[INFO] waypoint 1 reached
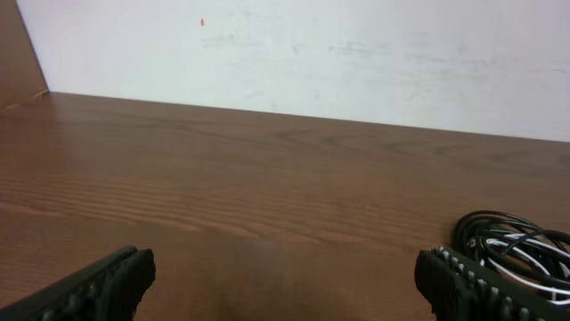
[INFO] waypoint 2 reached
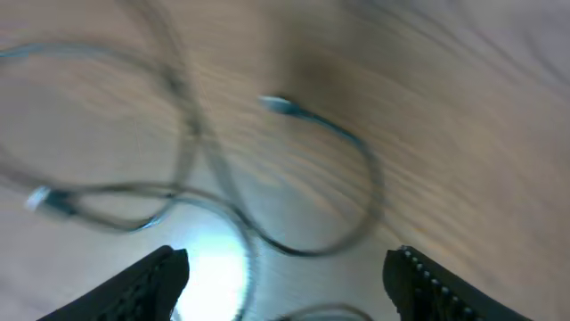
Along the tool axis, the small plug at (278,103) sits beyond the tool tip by 20 cm.
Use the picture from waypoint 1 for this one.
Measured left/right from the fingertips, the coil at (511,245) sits 25 cm to the right.
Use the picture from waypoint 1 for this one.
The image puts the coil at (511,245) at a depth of 31 cm.
